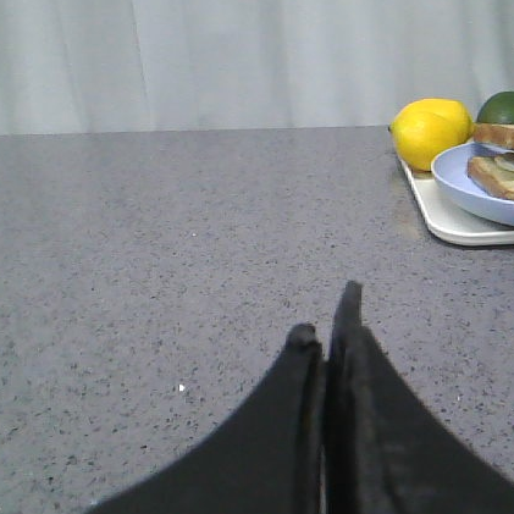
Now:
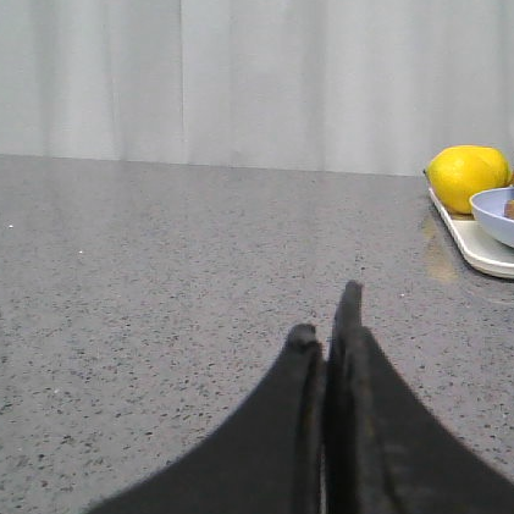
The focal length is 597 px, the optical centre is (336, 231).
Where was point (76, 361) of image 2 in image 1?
[70, 377]
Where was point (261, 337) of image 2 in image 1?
[240, 335]
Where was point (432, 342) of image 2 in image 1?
[397, 324]
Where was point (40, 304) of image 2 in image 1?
[30, 317]
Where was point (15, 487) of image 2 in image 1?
[31, 511]
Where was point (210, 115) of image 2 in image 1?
[172, 81]
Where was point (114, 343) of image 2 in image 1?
[103, 354]
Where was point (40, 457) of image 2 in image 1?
[50, 479]
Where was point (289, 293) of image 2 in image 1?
[264, 281]
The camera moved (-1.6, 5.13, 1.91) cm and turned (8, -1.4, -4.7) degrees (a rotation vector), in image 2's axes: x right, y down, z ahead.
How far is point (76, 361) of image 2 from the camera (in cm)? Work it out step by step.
In image 1: (70, 377)
Lens distortion: small
Without the rotation = (70, 377) rotated by (-8, 1.4, 4.7) degrees = (62, 444)
Disparity in y = 444 - 361 = 83 px
Pixels from centre = 444 - 231 = 213 px
Depth = (focal length * move down - pixels from centre * move ahead) / disparity = (597 * 5.13 - 213 * 1.91) / 83 = (3062.61 - 406.83) / 83 = 2655.78 / 83 = 32.0 cm
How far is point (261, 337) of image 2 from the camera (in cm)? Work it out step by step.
In image 1: (240, 335)
Lens distortion: small
Without the rotation = (240, 335) rotated by (-8, 1.4, 4.7) degrees = (240, 415)
Disparity in y = 415 - 337 = 78 px
Pixels from centre = 415 - 231 = 184 px
Depth = (focal length * move down - pixels from centre * move ahead) / disparity = (597 * 5.13 - 184 * 1.91) / 78 = (3062.61 - 351.44) / 78 = 2711.17 / 78 = 34.8 cm
